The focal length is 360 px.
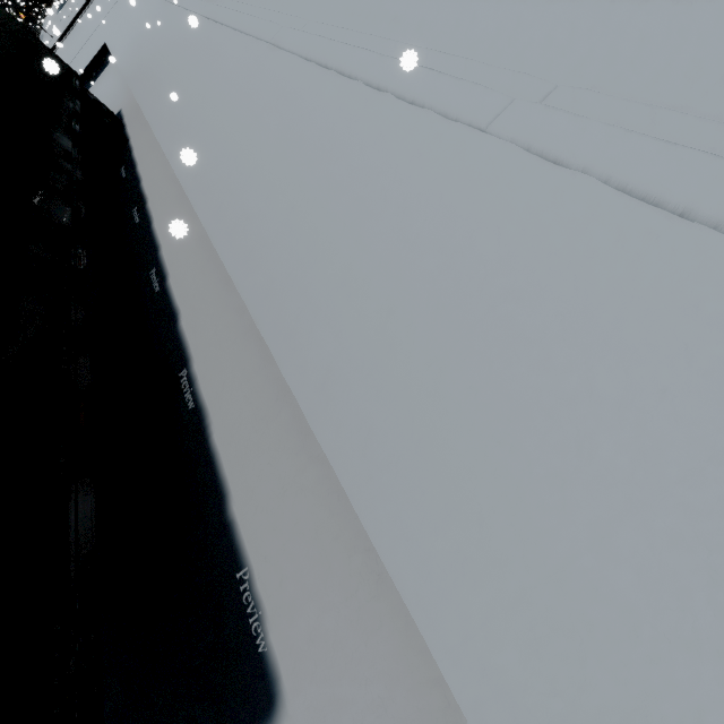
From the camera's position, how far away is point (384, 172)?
329 centimetres

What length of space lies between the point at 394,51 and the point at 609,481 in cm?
498

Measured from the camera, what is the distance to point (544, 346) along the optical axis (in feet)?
6.78

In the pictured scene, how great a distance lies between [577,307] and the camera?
2059 millimetres

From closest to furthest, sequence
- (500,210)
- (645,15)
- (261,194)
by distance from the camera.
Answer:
(500,210) < (645,15) < (261,194)

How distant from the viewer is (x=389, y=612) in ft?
7.91

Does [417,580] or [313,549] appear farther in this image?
[313,549]

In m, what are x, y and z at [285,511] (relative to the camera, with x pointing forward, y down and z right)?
(3.10, 1.29, -0.65)

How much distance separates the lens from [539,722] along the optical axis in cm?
154

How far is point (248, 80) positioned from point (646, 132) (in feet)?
18.8

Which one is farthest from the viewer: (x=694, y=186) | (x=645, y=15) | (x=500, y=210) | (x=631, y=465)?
(x=645, y=15)

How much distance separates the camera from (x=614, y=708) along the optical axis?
1446mm

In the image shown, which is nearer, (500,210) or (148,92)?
(500,210)

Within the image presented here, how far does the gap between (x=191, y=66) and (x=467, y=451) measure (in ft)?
31.4

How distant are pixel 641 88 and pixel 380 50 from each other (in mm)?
3140

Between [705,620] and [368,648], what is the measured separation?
73.2 inches

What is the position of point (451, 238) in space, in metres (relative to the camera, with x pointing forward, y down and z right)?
(2.67, -0.91, 0.66)

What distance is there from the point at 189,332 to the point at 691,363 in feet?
16.4

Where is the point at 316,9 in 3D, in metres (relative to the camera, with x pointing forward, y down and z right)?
(6.03, -5.87, -0.76)

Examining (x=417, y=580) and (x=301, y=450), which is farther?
(x=301, y=450)

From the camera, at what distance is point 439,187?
2.90 metres

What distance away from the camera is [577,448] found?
1.83 metres

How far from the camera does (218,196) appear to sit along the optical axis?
4.77m
